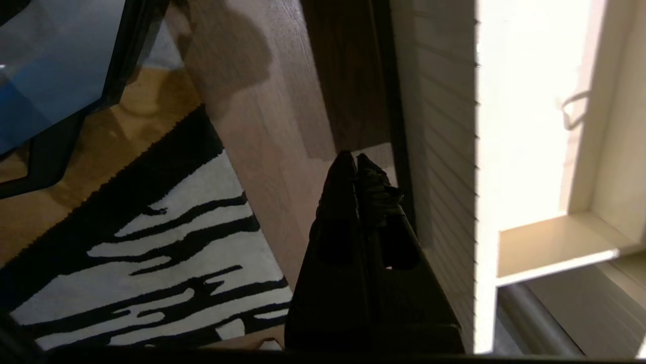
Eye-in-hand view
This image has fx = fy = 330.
Given 290mm, is the striped rug seen at (141, 253) nearer the camera than that? Yes or no? Answer: no
Camera-to-spot at pixel (148, 259) range? Answer: 712mm
I need the actual distance from the spot at pixel (567, 15) to the striped rug seen at (141, 253), not the on-screen one. Answer: 799mm
Using depth, how far is the spot at pixel (148, 259) from the spot at pixel (233, 311)? Answer: 248mm
What distance separates the spot at pixel (93, 185) from the camera? Answer: 615mm
